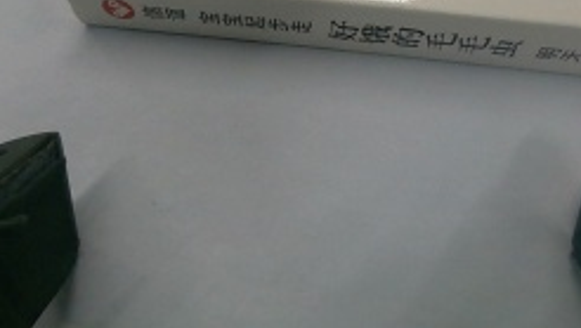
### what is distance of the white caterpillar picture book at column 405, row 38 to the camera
10.5cm.

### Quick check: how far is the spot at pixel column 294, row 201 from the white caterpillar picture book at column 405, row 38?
4.0cm.

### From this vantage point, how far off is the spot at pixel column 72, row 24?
11.4cm.

